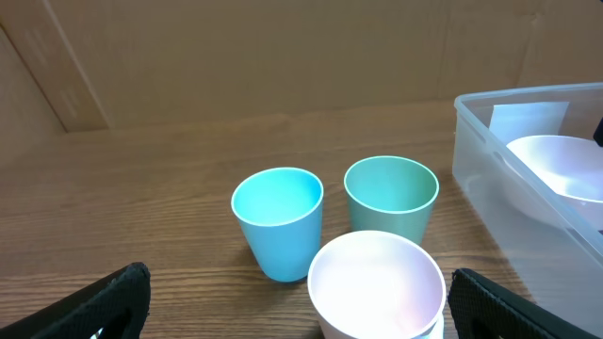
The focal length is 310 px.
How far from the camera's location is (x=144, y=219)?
0.372 metres

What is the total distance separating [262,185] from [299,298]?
0.104 meters

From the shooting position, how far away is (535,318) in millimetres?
64

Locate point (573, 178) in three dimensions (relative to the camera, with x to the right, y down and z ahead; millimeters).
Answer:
(298, 9, 333)

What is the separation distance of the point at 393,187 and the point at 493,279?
11.3 cm

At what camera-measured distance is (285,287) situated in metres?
0.273

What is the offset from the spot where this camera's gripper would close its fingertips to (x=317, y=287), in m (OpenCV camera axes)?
(0.010, 0.039, 0.094)

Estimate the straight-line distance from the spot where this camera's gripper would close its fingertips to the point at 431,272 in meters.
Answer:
0.119

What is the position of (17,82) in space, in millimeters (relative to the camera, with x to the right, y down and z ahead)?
(-525, -162, 558)

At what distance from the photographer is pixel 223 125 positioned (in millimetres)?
585

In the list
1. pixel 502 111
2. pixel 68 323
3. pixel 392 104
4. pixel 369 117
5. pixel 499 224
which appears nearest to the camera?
pixel 68 323

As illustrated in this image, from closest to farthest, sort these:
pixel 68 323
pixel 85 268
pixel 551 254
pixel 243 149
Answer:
pixel 68 323, pixel 551 254, pixel 85 268, pixel 243 149

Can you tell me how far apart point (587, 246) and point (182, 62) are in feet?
1.918

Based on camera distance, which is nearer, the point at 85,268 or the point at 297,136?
the point at 85,268

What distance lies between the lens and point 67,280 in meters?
0.305

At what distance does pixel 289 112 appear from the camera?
60.1cm

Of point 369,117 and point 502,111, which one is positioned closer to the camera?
point 502,111

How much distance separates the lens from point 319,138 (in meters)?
0.499

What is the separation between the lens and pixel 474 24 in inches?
20.24

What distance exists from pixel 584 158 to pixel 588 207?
0.104 m

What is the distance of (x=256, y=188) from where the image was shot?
0.276m

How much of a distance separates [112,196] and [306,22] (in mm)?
403

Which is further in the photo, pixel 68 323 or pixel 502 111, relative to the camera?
pixel 502 111

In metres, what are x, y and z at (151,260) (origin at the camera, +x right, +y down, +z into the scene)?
(-0.157, 0.093, 0.316)

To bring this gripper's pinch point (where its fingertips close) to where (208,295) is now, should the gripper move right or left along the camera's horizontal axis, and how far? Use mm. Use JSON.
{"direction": "left", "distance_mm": 84}

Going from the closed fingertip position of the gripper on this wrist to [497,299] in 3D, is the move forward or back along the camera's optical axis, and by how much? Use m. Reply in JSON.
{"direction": "back", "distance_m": 0.022}

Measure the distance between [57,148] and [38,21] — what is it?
22.1cm
